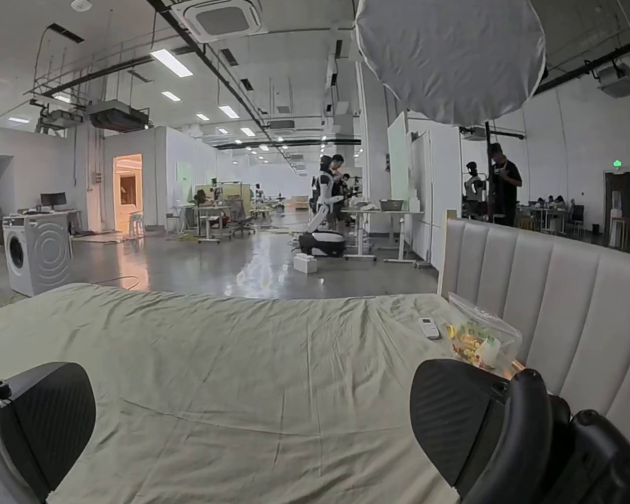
1. Camera-to-spot at x=132, y=298 range?
1.1 m
2. Depth check: which is nearer the camera, the spot at x=264, y=250 or the spot at x=322, y=165?
the spot at x=322, y=165
3. Next: the spot at x=32, y=153 or the spot at x=72, y=346, which is closer to the camera?
the spot at x=72, y=346
4. Give me the depth of the spot at x=412, y=234.
4.4 m
5. Please give distance of the spot at x=32, y=153 from the spot at x=132, y=298.
7.2 m
6. what's the real distance the spot at x=72, y=346 to the spot at x=245, y=50
7.9 m
7. How far away does the spot at x=245, y=50 sit from the point where this was shot?
6.0 m
